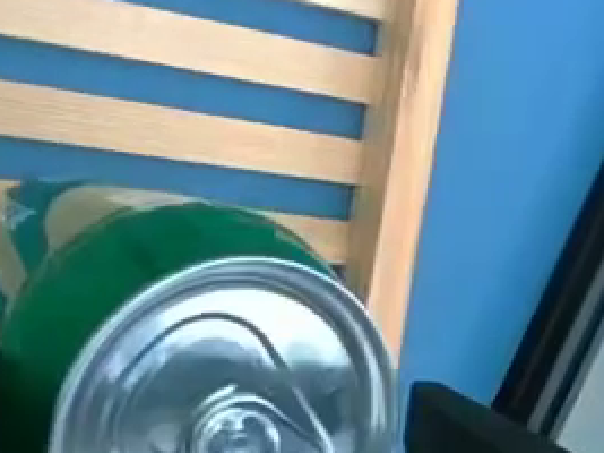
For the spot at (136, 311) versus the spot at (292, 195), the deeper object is the spot at (292, 195).
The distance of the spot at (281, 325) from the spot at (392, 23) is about 16.9 cm.
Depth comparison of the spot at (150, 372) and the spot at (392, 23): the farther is the spot at (392, 23).
